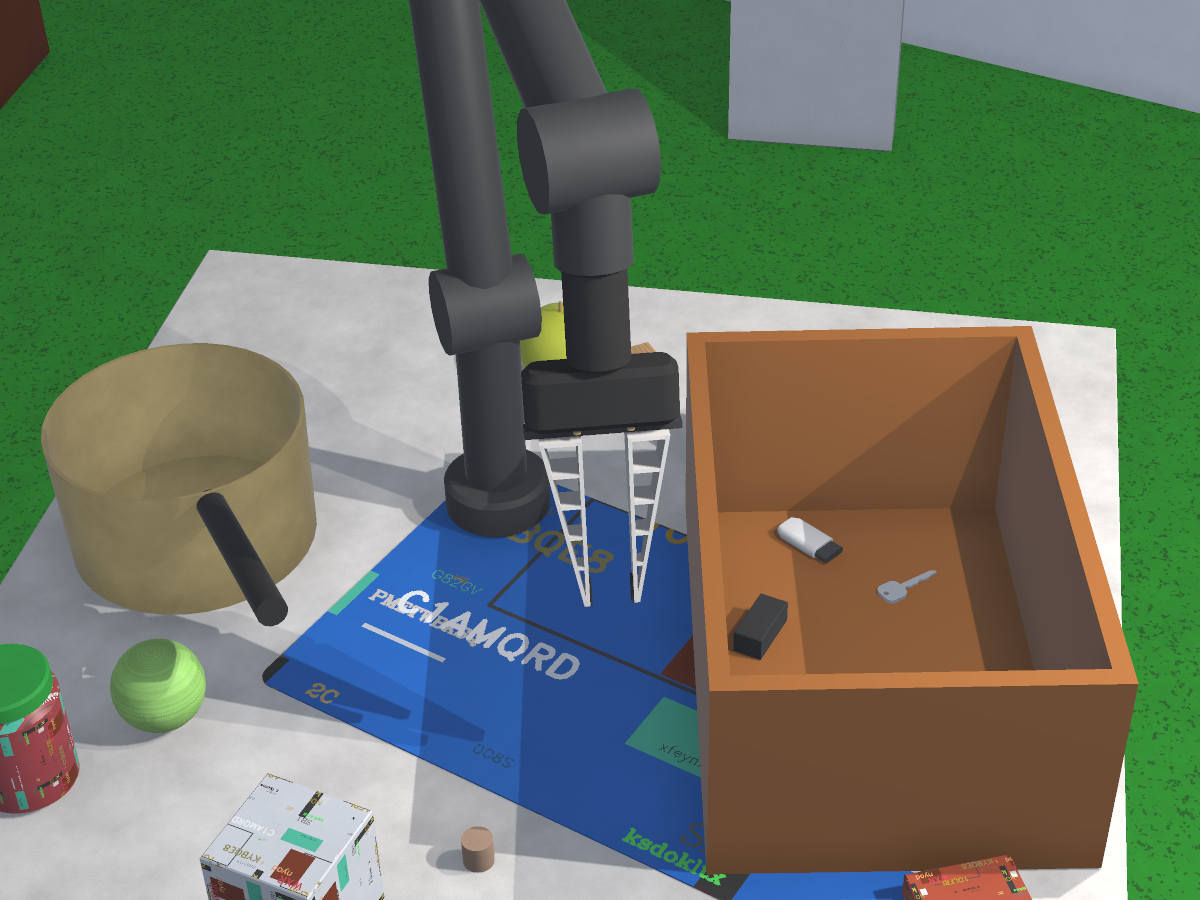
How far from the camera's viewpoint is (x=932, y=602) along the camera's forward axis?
1531 mm

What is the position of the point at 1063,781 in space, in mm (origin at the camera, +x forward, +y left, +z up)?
(1279, -293, -210)

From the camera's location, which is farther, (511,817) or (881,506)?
(881,506)

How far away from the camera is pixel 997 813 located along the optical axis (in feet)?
4.26

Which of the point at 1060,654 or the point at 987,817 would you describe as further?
the point at 1060,654

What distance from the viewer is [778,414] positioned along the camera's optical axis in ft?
5.11

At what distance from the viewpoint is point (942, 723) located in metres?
1.25

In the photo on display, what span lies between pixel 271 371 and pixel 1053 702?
69.1 centimetres

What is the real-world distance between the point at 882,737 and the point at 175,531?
1.823 ft

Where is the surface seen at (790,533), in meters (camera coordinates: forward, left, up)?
(1.582, -0.149, -0.065)

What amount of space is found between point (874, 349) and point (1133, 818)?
110.1cm

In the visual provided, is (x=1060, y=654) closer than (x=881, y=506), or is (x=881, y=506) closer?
(x=1060, y=654)

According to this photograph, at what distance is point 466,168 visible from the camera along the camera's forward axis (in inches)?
56.89

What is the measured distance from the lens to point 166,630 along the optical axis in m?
1.53

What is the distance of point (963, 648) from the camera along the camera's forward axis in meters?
1.49

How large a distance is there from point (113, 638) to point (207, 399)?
230 mm

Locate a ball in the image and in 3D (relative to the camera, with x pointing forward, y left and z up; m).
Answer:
(158, 685), at (1.405, 0.307, -0.164)

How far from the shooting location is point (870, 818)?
1.30m

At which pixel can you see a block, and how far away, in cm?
(760, 626), 148.5 cm
